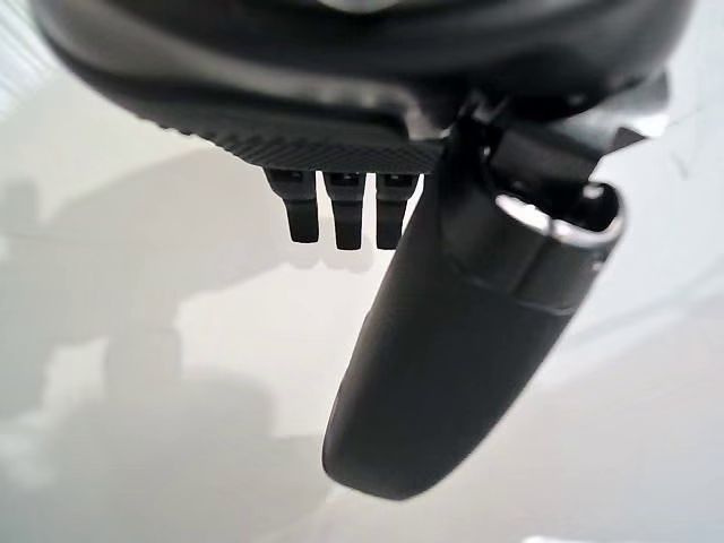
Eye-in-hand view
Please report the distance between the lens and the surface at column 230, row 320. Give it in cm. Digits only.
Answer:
25
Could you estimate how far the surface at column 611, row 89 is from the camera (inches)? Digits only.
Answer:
2
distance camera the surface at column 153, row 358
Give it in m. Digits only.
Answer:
0.25
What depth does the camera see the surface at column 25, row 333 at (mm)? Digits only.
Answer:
215
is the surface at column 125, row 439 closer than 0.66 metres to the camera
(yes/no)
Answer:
Yes
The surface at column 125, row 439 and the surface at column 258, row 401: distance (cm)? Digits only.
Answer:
11
